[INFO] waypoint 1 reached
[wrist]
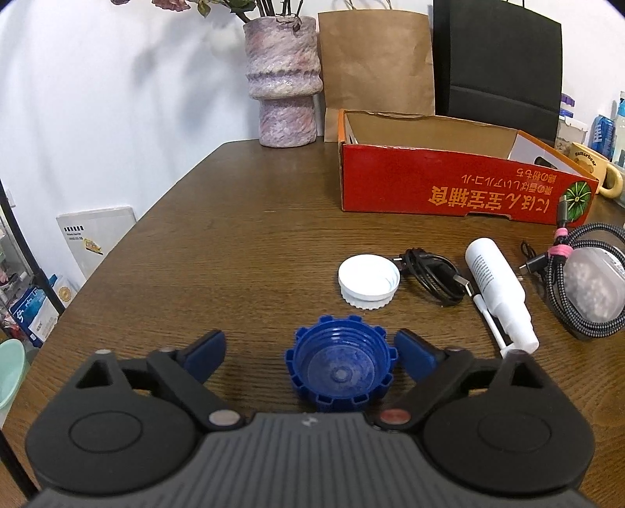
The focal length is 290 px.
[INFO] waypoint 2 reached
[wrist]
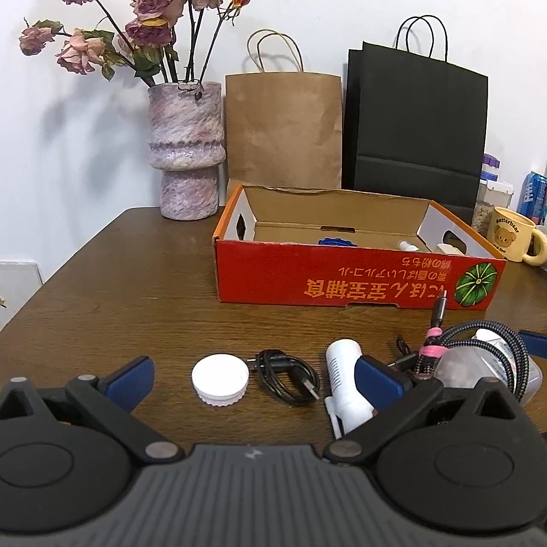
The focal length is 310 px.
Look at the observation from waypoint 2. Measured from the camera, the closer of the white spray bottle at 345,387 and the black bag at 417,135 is the white spray bottle.
